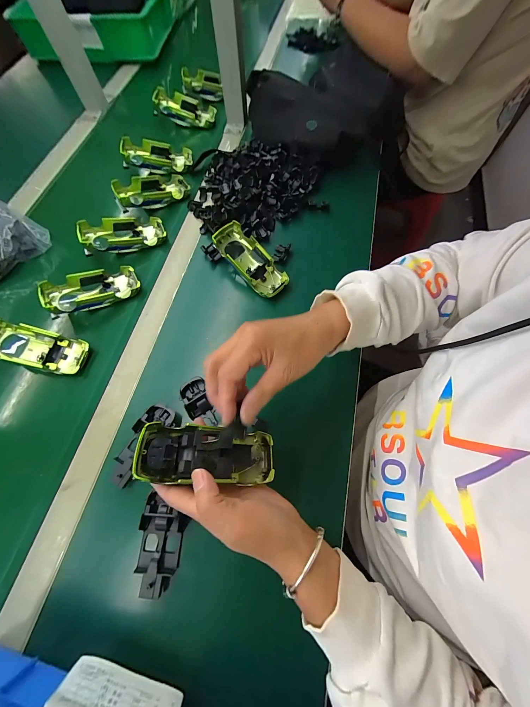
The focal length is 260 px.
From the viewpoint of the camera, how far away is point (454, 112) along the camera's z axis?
0.688 meters

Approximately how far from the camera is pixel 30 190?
0.520m

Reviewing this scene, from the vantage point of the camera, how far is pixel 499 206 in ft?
4.269

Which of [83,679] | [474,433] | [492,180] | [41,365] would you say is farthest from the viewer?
[492,180]

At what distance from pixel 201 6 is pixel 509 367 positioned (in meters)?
1.421

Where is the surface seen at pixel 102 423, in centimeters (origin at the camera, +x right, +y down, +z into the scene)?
(-21.8, 9.5, 34.4)

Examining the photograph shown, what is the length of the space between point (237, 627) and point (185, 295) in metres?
0.441

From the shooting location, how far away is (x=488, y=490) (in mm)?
179

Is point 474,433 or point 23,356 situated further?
point 23,356

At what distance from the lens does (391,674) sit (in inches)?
7.38

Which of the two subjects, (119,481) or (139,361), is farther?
(139,361)

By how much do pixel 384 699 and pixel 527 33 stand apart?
1.191m

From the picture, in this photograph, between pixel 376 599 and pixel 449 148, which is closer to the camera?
pixel 376 599

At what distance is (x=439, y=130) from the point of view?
2.350ft

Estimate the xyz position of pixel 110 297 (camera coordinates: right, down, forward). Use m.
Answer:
(-0.242, -0.087, 0.401)

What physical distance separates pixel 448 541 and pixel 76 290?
1.794ft

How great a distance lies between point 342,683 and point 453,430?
21.7 centimetres

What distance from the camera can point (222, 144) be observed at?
2.014 feet

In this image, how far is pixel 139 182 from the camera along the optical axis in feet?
1.601

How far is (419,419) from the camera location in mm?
257

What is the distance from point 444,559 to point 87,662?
323 millimetres

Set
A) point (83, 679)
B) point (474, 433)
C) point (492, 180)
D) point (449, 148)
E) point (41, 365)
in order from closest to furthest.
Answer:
1. point (474, 433)
2. point (83, 679)
3. point (41, 365)
4. point (449, 148)
5. point (492, 180)

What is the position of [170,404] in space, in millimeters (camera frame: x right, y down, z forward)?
(-134, 72, 361)
